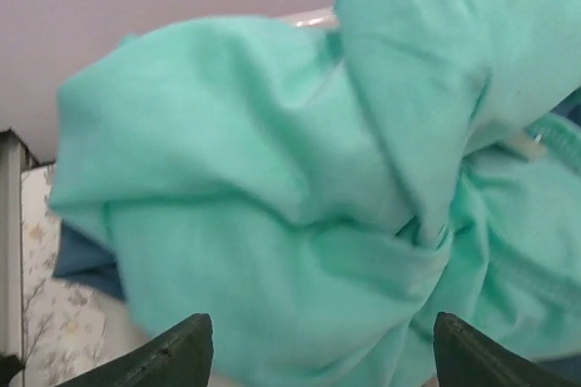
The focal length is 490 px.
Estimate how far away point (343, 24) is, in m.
0.198
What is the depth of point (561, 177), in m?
0.226
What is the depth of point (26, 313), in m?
0.375
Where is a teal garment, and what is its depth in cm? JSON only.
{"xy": [319, 188], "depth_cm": 19.1}
